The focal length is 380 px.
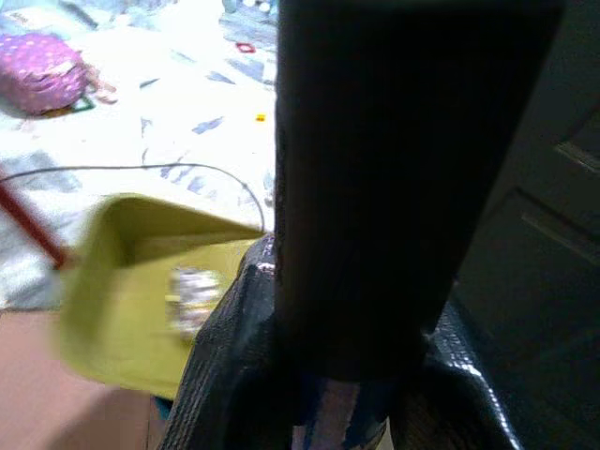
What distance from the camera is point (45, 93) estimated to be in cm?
102.8

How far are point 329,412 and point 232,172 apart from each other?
3.658 feet

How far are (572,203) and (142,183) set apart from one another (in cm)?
94.7

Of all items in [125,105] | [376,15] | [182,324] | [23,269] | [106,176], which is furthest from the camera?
[125,105]

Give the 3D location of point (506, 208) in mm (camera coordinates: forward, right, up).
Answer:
(574, 312, 21)

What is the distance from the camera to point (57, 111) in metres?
1.11

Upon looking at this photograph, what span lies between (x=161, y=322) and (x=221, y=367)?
18.92 inches

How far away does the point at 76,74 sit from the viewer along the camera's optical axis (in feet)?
3.59

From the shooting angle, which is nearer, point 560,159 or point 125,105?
point 560,159

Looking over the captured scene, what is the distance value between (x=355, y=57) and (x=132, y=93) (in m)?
1.38

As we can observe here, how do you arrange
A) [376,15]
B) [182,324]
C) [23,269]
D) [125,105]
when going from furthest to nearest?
[125,105]
[23,269]
[182,324]
[376,15]

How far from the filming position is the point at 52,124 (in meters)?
1.07

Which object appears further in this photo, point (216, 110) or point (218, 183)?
point (216, 110)

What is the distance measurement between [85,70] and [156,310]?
0.97m

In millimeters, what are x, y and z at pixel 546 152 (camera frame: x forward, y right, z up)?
(500, 323, 92)

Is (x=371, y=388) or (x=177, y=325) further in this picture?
(x=177, y=325)

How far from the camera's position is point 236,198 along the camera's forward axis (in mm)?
1084

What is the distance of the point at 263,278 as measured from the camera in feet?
0.22

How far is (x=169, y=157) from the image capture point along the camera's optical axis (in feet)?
3.65

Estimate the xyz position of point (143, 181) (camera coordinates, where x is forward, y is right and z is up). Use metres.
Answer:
(1.032, -0.422, 0.110)

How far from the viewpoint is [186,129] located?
120.8 cm

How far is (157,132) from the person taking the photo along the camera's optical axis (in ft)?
3.83
